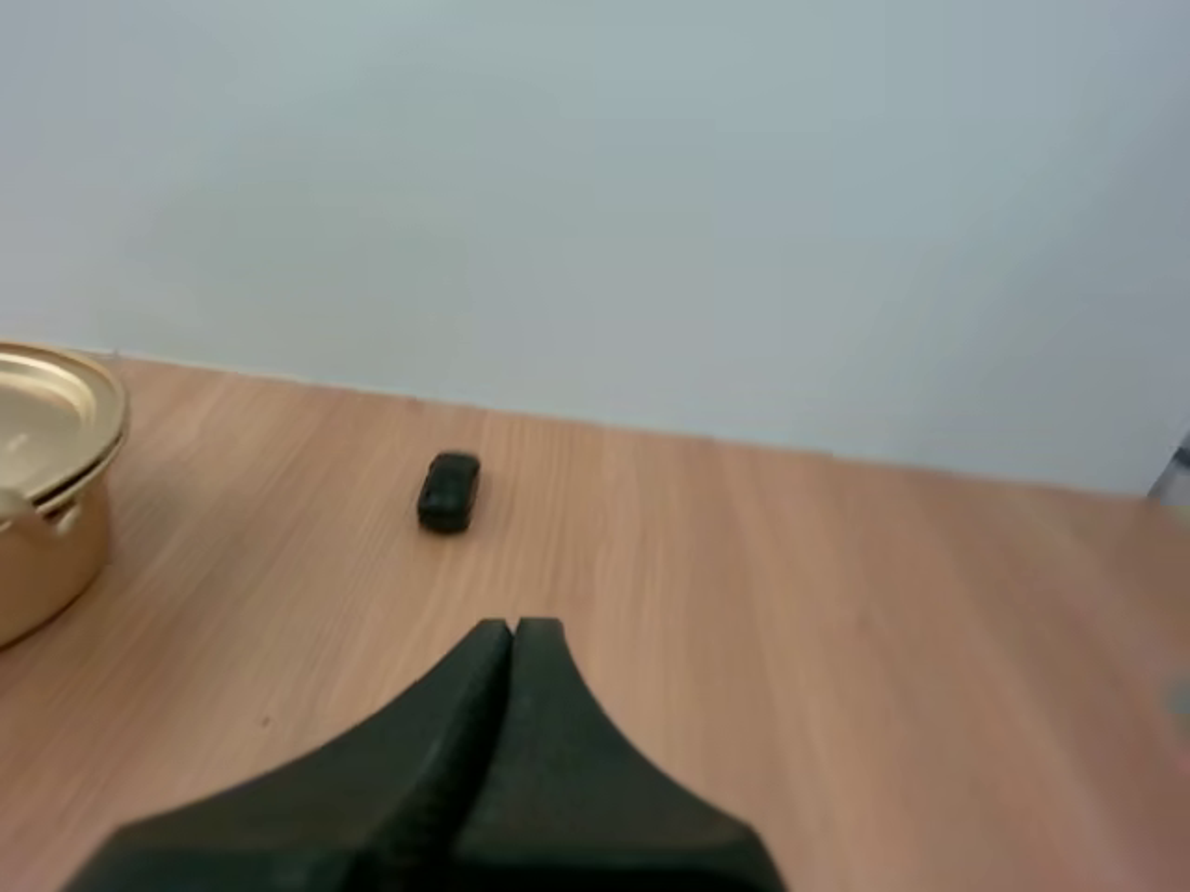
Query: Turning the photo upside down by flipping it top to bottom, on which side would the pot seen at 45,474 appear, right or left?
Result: left
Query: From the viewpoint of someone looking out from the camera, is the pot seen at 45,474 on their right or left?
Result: left
